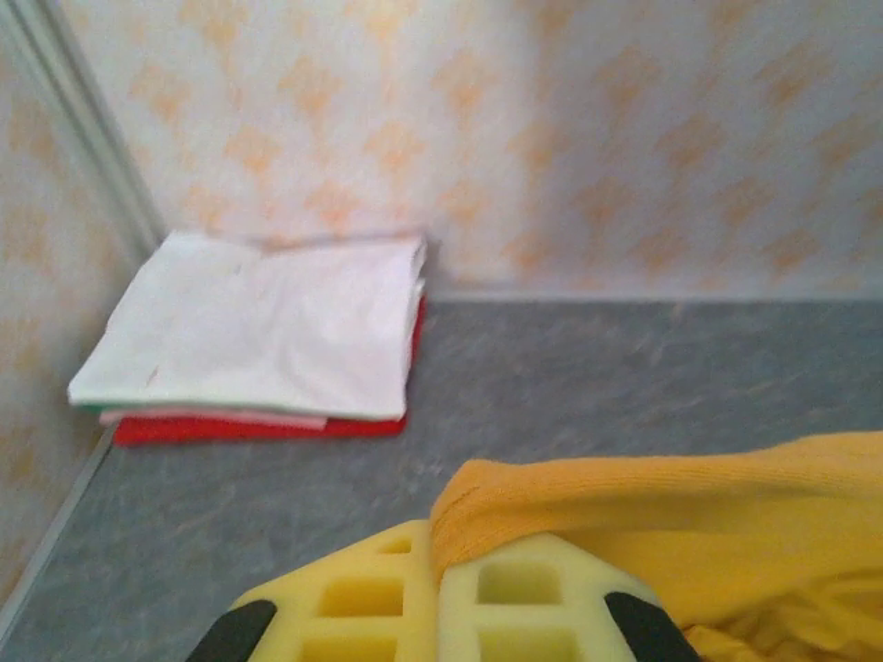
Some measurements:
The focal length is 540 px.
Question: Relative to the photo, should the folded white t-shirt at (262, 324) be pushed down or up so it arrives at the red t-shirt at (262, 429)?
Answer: down

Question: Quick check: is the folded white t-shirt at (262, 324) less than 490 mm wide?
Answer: Yes

